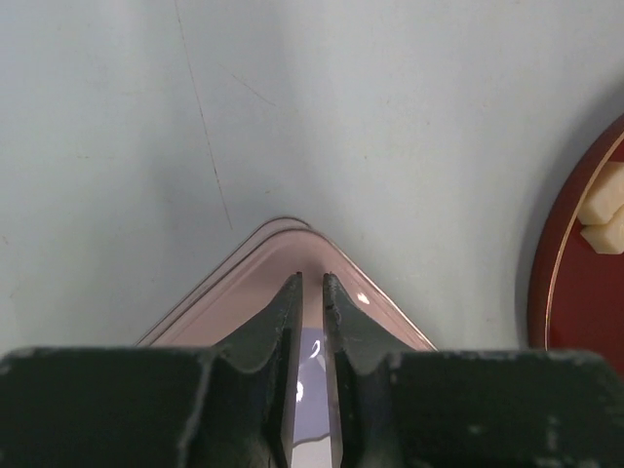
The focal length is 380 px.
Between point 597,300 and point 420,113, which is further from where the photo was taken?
point 597,300

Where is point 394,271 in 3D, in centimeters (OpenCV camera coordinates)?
(4.5, 2.0, 21.7)

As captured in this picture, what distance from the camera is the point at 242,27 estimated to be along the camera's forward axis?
7.24 inches

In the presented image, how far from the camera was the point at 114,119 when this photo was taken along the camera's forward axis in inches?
7.13

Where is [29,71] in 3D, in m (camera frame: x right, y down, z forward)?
(-0.131, -0.076, 0.173)

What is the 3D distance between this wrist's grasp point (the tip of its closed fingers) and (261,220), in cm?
6.3

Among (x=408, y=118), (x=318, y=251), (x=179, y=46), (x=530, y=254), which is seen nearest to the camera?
(x=318, y=251)

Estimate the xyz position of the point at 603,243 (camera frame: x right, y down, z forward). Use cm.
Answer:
(16.9, 0.4, 22.1)

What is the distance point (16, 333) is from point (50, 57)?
0.135 metres

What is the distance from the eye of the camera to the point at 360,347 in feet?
0.253

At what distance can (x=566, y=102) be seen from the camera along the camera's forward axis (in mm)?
218

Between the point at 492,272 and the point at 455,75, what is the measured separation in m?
0.115

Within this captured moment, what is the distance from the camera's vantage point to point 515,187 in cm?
22.1

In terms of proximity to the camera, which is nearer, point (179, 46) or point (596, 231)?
point (179, 46)

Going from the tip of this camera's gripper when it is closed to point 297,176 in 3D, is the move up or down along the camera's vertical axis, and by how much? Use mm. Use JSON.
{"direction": "up", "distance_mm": 49}

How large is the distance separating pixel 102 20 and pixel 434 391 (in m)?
0.211

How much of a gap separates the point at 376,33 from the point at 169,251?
154 mm

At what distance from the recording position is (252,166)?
19.5cm

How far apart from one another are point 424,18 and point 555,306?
18.7 centimetres

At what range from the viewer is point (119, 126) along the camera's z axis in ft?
0.597

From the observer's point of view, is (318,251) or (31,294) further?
(31,294)

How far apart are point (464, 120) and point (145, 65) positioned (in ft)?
0.547

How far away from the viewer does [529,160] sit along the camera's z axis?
22.0 centimetres

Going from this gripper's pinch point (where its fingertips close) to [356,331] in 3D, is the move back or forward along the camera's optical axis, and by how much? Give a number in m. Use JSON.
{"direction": "back", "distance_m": 0.061}

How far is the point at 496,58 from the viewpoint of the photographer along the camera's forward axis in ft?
0.679

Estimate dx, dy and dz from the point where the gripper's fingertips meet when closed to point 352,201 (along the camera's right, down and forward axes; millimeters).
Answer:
(22, -37, 57)

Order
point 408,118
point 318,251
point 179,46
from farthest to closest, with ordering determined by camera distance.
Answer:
point 408,118 > point 179,46 > point 318,251
